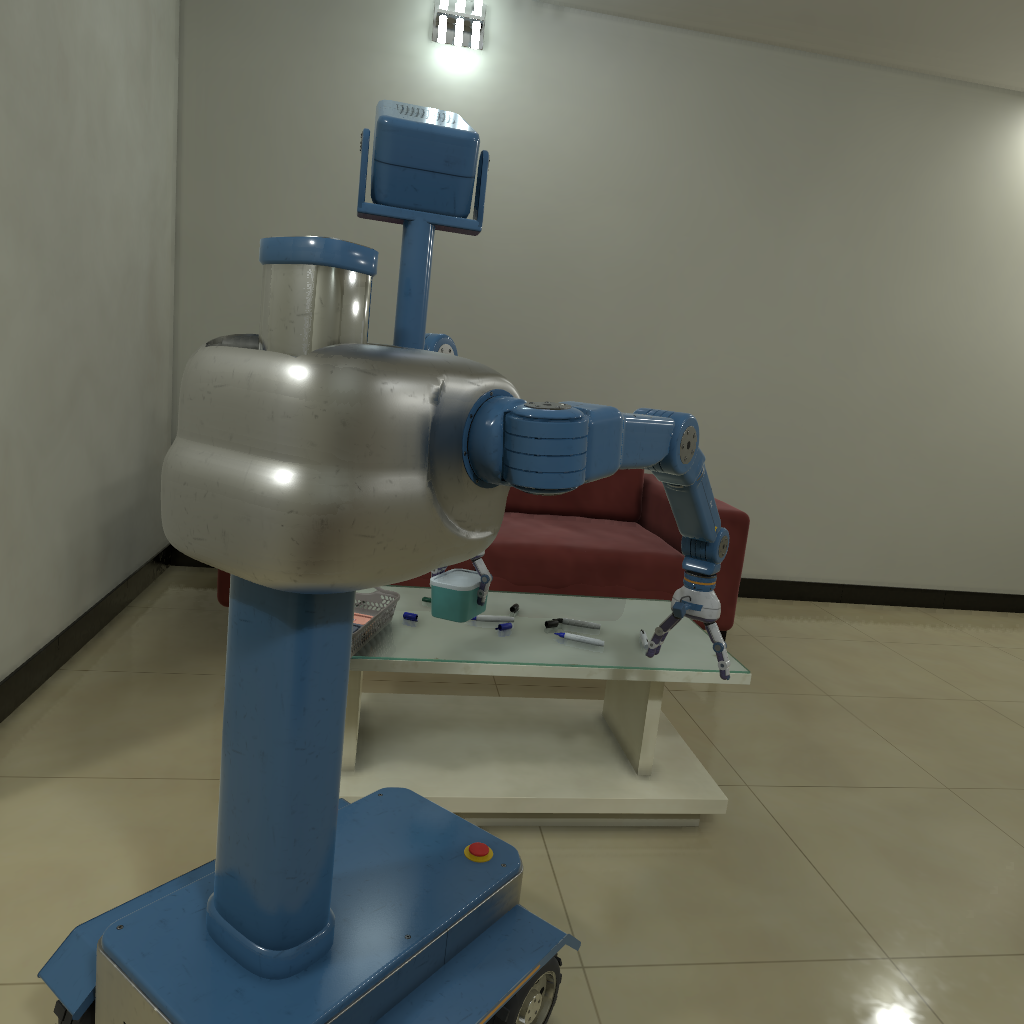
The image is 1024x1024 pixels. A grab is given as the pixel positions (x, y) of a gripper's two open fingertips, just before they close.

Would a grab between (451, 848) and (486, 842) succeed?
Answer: No

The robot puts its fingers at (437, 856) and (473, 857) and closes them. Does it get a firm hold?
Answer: No

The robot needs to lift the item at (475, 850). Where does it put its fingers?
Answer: [[460, 849], [495, 853]]

